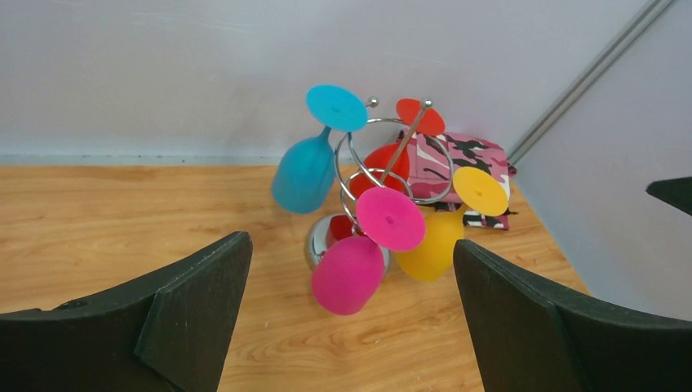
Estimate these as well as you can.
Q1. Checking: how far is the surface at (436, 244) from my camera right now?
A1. 47.3 centimetres

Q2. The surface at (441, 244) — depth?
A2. 47.2 centimetres

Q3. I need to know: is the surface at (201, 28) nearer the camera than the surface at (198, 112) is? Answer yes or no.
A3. yes

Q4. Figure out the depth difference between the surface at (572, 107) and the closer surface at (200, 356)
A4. 72.0 centimetres

